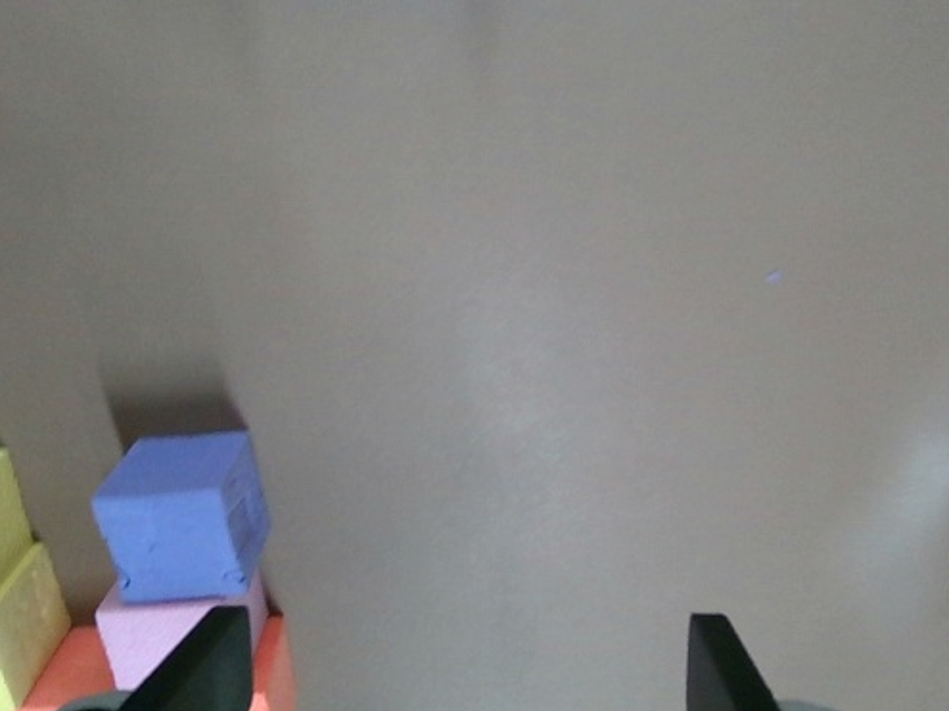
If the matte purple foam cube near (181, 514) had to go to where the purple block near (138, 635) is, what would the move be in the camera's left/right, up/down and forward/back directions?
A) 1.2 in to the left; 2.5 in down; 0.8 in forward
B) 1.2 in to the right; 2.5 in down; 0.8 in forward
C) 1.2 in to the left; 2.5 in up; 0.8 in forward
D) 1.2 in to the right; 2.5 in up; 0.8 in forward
A
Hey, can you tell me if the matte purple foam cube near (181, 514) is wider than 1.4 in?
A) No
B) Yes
B
